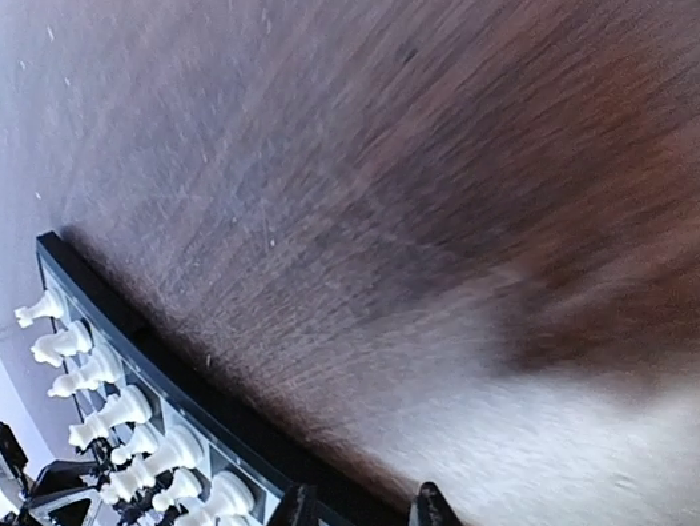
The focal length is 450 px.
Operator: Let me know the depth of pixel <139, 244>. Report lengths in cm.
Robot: The camera sees pixel <139, 244> at a depth of 18 cm.
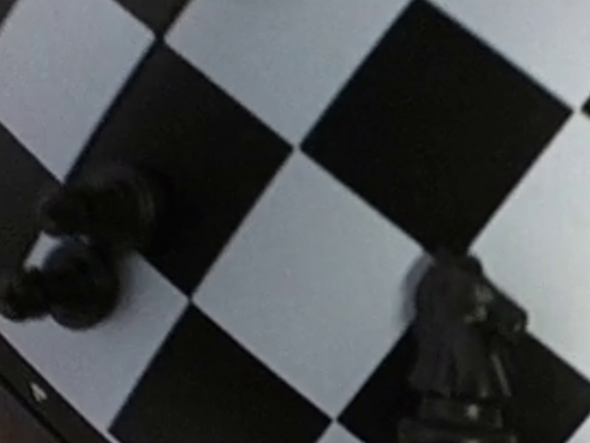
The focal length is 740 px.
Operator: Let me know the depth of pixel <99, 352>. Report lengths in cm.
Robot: The camera sees pixel <99, 352> at a depth of 13 cm.
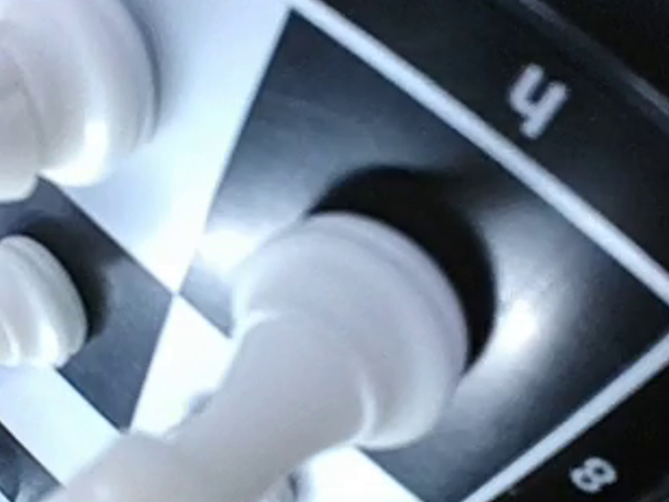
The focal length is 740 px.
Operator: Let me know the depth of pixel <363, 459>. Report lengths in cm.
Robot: The camera sees pixel <363, 459> at a depth of 7 cm.
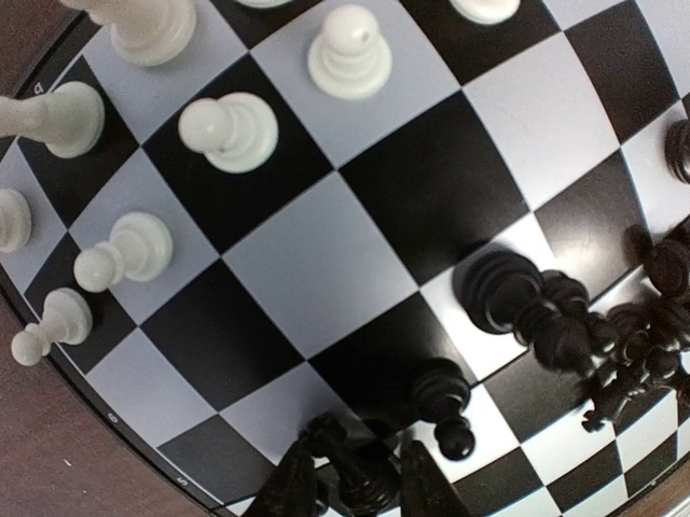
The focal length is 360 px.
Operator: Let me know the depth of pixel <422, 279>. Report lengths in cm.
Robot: The camera sees pixel <422, 279> at a depth of 8 cm.
